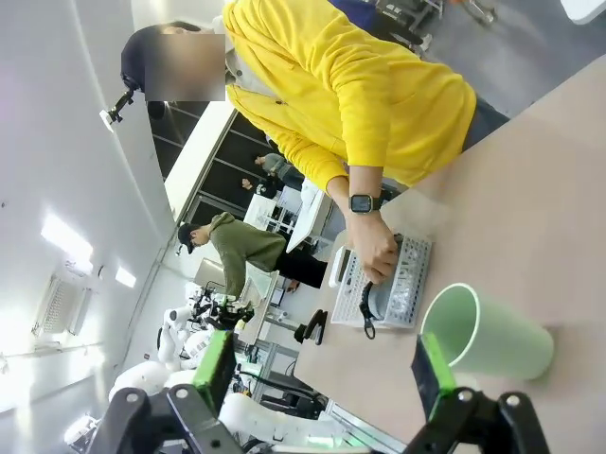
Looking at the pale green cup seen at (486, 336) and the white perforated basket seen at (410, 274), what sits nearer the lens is the pale green cup.
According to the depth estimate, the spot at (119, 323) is 429 cm from the camera.
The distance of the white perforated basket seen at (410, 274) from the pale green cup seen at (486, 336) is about 39 cm.
